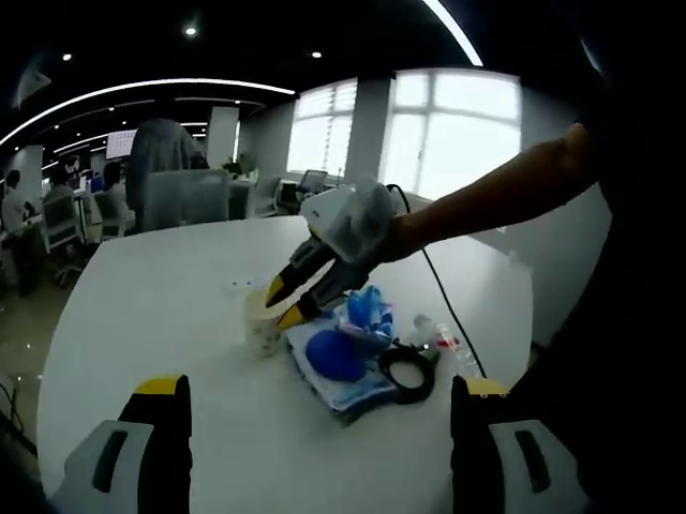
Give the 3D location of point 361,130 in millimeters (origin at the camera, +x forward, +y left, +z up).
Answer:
(2791, -353, 1967)

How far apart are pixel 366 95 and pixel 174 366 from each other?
3536mm

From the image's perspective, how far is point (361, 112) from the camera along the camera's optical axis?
2690mm

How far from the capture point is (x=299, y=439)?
211mm

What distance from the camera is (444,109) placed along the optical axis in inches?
74.36

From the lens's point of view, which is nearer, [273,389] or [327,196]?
[327,196]

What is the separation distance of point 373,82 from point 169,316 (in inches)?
136.71

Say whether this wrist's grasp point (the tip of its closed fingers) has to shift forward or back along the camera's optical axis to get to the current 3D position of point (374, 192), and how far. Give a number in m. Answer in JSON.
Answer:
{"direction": "forward", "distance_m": 0.068}

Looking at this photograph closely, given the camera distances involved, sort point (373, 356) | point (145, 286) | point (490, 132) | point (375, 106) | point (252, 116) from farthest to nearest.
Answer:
point (252, 116), point (375, 106), point (490, 132), point (145, 286), point (373, 356)

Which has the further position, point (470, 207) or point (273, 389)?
point (273, 389)

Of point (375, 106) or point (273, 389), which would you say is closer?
point (273, 389)

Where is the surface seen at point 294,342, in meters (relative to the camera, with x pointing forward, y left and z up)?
(0.352, 0.069, -0.120)

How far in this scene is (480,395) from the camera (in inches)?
2.78

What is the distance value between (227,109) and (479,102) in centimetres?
512.7

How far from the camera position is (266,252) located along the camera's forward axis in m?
0.641

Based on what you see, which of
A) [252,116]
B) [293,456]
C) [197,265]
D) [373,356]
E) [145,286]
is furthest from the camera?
[252,116]

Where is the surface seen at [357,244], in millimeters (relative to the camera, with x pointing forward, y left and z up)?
(215, -19, 22)

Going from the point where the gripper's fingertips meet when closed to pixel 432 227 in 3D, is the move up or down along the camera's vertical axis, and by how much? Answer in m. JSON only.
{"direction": "up", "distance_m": 0.099}

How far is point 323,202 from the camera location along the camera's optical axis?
220mm

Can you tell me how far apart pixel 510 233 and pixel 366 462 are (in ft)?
7.421

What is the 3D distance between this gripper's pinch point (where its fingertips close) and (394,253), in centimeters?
18.0

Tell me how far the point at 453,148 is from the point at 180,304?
8.680 feet

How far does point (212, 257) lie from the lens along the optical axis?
22.85 inches

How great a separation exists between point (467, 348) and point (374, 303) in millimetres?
207

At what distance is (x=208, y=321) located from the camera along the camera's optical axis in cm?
36.5

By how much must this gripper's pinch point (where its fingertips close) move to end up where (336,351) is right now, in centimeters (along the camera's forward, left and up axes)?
(21.7, -0.1, -8.1)

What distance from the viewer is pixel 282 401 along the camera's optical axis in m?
0.257
